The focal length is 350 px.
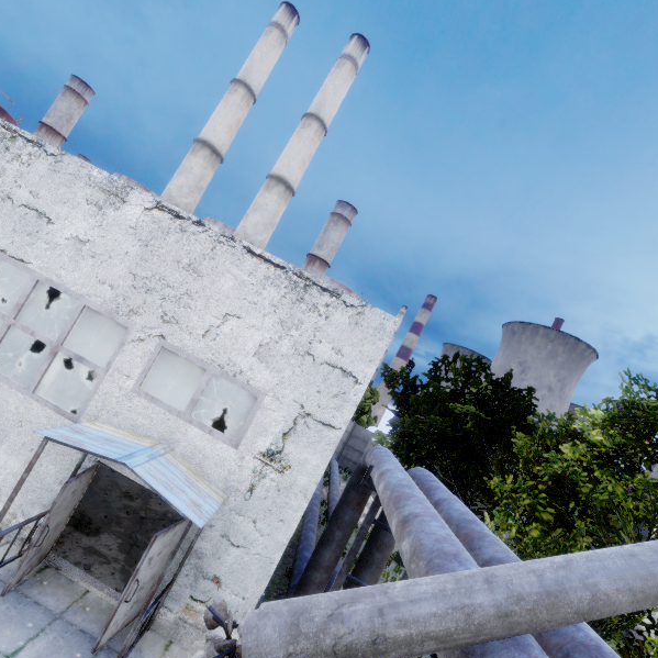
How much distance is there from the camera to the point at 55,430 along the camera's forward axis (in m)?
6.32

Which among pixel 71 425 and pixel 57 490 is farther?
pixel 57 490

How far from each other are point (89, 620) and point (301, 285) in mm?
7727

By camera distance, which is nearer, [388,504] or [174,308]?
[388,504]

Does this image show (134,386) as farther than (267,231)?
No

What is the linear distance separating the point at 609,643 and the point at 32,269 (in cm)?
3095

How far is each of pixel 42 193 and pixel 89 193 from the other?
1.13 m

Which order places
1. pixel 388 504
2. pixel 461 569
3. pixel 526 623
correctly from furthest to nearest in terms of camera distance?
1. pixel 388 504
2. pixel 461 569
3. pixel 526 623

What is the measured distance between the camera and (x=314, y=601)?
198 cm

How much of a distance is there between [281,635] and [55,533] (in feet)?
25.5

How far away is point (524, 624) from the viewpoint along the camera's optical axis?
5.96 ft

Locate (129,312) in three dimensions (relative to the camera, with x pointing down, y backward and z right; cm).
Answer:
(-36, -789, -450)

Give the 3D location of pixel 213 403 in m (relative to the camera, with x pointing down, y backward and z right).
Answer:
(3.43, -15.90, -5.27)

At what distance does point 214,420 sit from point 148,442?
34.8 ft

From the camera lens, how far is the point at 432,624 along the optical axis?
182 cm

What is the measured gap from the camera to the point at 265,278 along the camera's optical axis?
795 centimetres

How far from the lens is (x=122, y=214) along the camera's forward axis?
8223mm

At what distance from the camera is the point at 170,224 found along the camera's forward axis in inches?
322

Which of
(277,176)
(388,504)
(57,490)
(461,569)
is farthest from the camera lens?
(277,176)

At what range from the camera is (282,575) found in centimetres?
1081

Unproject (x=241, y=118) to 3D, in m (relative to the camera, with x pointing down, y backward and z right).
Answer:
(-18.10, -30.73, -7.59)

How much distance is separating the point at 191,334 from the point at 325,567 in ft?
19.2

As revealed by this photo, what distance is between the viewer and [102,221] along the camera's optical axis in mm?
8208
